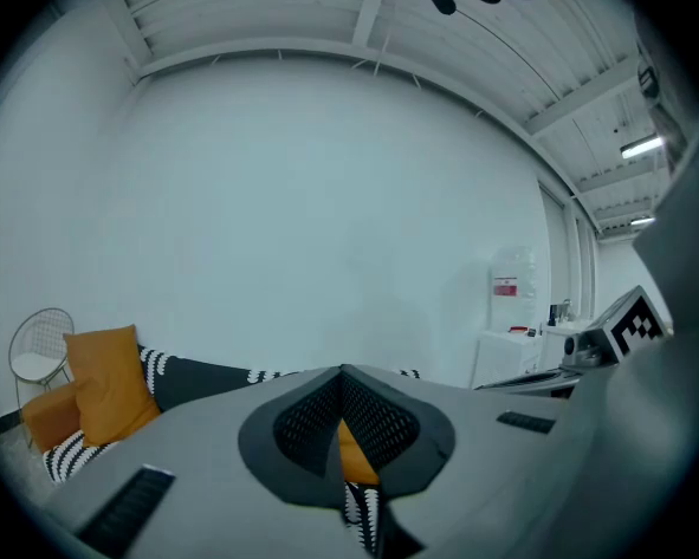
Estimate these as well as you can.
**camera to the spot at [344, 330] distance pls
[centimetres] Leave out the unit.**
79.5

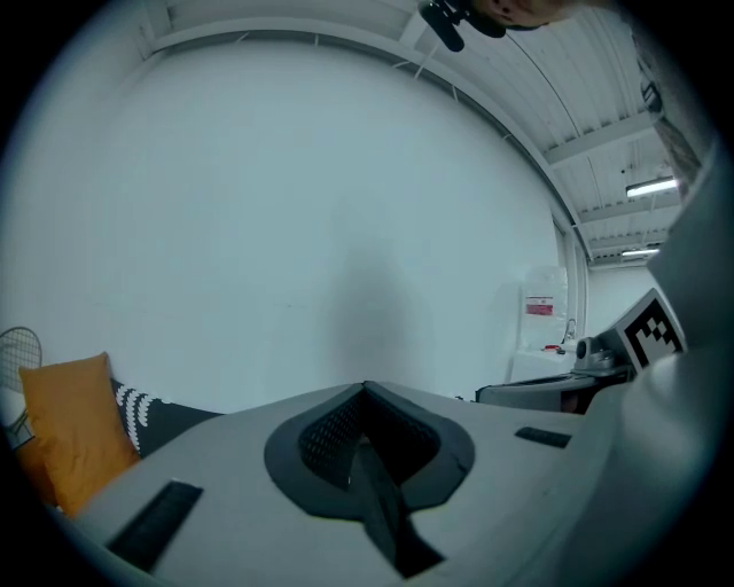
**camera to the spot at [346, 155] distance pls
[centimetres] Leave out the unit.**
55.5

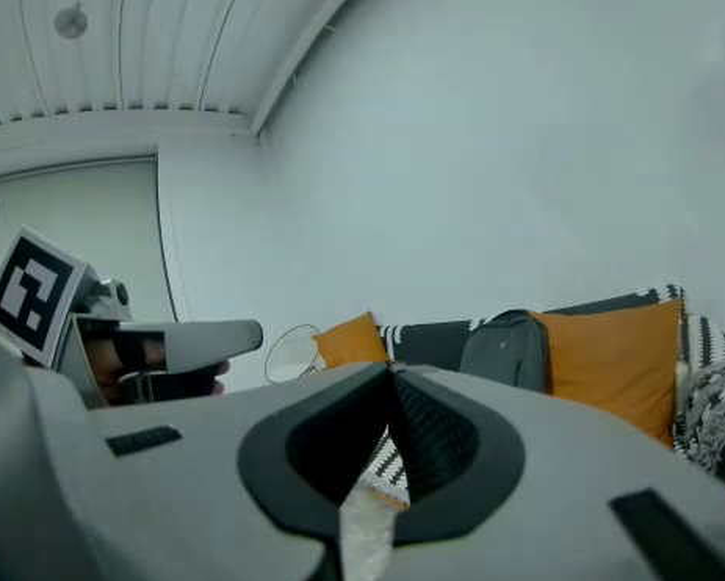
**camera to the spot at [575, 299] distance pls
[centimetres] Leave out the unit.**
67.9

